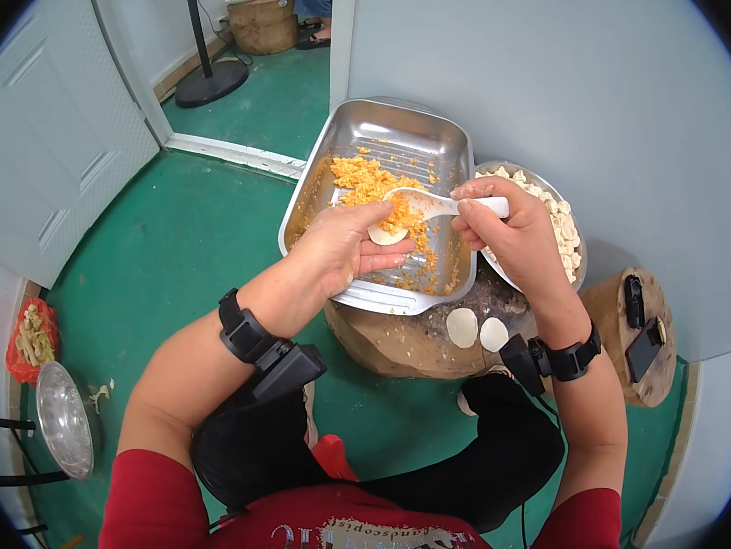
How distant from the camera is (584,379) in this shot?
188 millimetres

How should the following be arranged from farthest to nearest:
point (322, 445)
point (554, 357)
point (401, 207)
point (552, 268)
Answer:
point (322, 445), point (401, 207), point (554, 357), point (552, 268)

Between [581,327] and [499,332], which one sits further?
[499,332]

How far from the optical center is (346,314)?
36.1 cm

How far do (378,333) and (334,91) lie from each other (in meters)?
0.481

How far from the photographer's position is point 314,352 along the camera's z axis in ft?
0.761

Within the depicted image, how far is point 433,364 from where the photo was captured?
0.347 meters

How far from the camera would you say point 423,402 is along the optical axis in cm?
68.8

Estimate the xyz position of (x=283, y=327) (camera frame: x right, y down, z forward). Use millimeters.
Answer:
(-69, 45, 226)

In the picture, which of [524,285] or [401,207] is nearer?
[524,285]

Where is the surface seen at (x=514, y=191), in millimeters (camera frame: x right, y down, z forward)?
(120, -67, 196)

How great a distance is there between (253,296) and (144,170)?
1182 mm

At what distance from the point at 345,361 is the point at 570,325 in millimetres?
604

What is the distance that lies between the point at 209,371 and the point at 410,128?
1.628 ft

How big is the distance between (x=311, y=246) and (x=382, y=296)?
0.348 feet

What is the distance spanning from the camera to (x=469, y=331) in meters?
0.365

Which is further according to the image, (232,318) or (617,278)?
(617,278)

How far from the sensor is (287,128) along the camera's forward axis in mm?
993

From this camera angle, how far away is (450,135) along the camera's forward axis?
18.18 inches

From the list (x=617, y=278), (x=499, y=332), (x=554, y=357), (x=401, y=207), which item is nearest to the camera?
(x=554, y=357)

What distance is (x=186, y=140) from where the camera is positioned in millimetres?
888

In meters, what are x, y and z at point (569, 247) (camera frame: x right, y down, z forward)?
(0.365, -0.049, 0.404)

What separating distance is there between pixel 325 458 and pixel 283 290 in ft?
1.651
